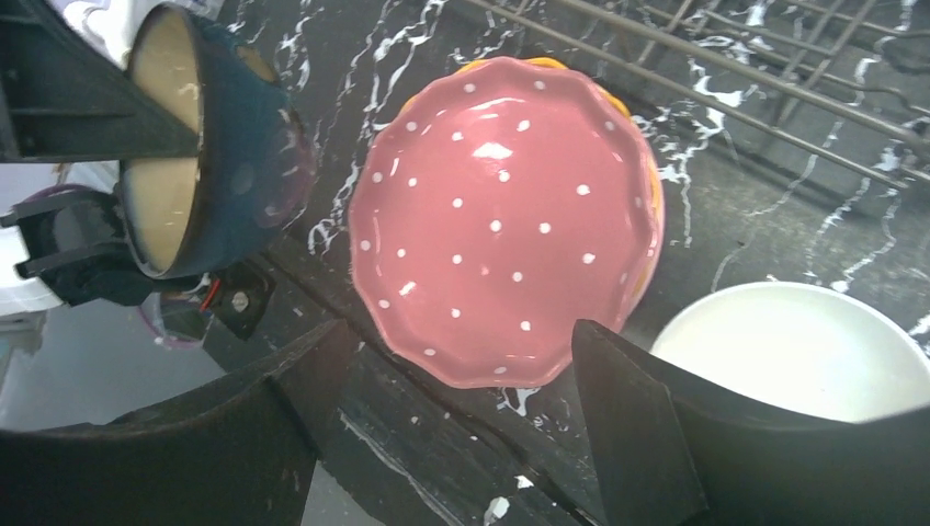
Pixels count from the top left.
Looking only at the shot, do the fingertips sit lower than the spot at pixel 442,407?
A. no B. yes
A
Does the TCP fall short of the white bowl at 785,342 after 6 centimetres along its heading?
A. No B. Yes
A
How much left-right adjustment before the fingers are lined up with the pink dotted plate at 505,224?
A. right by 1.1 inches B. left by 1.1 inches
A
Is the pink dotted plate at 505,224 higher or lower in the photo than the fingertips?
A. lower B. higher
B
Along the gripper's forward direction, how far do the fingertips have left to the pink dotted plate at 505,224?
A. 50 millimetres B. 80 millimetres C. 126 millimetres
C
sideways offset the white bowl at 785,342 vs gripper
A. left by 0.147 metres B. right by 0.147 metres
B
